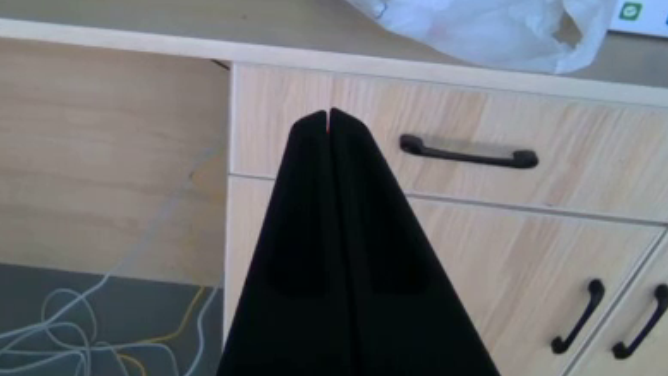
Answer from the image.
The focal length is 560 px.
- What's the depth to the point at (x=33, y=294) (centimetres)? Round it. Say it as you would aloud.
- one hundred forty centimetres
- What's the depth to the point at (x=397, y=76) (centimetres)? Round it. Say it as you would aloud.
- fifty centimetres
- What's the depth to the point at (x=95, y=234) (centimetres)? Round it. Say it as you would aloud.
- one hundred thirty-nine centimetres
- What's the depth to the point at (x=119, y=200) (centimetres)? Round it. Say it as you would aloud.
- one hundred thirty-one centimetres
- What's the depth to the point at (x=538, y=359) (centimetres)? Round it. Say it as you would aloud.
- seventy-eight centimetres
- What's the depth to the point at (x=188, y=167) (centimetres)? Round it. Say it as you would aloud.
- one hundred twenty-four centimetres
